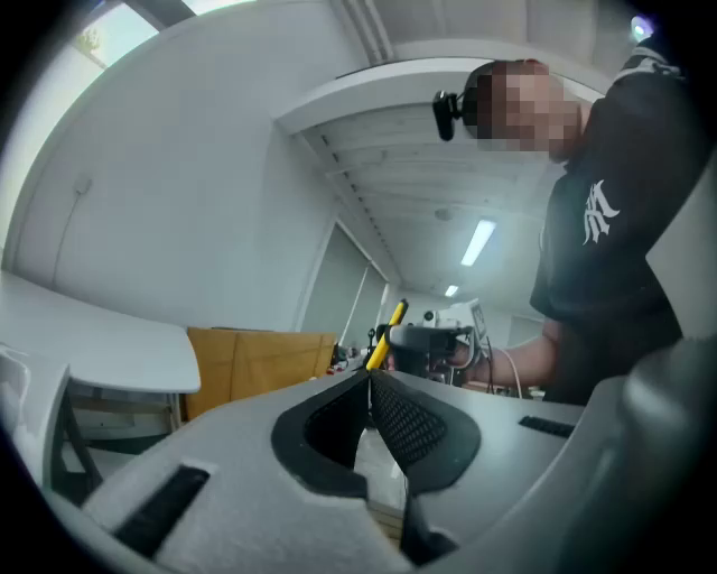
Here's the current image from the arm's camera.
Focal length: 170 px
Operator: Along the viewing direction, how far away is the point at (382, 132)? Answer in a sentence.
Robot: The point at (382, 132) sits 1.22 metres from the camera.
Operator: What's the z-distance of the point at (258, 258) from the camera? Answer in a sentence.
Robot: The z-distance from the camera to the point at (258, 258) is 1.31 metres.
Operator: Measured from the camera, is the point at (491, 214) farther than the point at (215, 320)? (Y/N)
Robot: Y
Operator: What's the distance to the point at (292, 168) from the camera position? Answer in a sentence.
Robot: The scene depth at the point at (292, 168) is 1.38 metres.
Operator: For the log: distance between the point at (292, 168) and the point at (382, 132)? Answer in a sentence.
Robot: A straight line from the point at (292, 168) to the point at (382, 132) would be 0.91 metres long.
